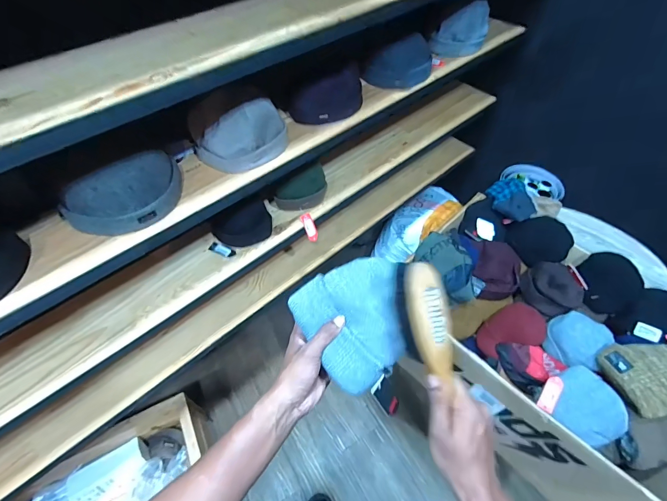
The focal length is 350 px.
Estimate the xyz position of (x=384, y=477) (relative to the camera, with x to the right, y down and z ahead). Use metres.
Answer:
(0.193, 0.864, 1.321)

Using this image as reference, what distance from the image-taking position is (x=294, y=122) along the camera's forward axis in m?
0.786

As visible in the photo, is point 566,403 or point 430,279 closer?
point 430,279

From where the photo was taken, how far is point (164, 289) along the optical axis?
811mm

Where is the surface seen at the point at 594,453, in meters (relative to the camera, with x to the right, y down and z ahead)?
(0.515, 0.400, 0.686)

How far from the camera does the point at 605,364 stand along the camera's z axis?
75.5cm

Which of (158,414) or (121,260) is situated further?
(158,414)

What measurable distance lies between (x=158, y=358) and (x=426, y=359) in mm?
819

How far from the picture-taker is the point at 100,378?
2.918ft

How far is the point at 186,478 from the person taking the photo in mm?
392

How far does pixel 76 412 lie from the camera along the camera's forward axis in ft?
2.826

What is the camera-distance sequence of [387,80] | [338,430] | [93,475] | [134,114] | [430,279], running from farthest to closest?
[338,430], [93,475], [387,80], [134,114], [430,279]

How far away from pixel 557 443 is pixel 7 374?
1143 mm

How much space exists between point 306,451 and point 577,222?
125.1cm

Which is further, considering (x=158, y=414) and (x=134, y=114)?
(x=158, y=414)

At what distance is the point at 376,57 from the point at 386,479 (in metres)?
1.419

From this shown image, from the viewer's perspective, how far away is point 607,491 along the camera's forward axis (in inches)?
28.10

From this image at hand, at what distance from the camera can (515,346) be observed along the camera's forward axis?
0.853 m

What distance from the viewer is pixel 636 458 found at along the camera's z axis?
2.356ft

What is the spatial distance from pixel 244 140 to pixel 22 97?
1.053 feet

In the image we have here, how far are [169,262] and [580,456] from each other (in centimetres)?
100.6

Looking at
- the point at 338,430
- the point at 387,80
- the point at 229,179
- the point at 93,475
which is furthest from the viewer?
the point at 338,430

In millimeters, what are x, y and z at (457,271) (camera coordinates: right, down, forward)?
(297, 50, 835)
